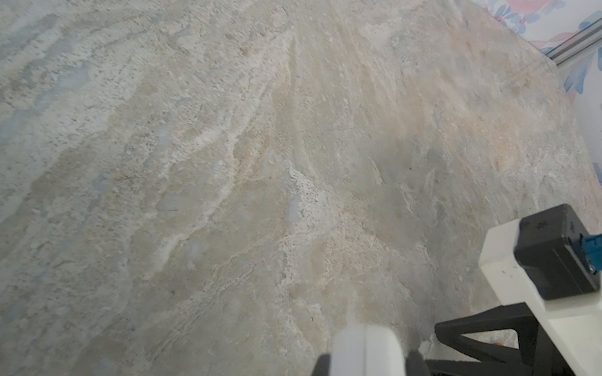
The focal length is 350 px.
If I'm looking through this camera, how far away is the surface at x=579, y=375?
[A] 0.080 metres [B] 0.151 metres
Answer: B
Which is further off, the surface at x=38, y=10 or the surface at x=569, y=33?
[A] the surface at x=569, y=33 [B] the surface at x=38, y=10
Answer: A
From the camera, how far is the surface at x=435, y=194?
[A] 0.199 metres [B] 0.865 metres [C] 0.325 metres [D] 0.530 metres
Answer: C
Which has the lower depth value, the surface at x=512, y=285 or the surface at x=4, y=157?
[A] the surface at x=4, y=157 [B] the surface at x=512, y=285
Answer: B
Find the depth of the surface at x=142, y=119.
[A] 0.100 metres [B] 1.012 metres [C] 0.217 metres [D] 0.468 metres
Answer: C
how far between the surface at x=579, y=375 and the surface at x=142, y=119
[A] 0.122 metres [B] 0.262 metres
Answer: B
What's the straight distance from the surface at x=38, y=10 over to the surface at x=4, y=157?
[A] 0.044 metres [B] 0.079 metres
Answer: B
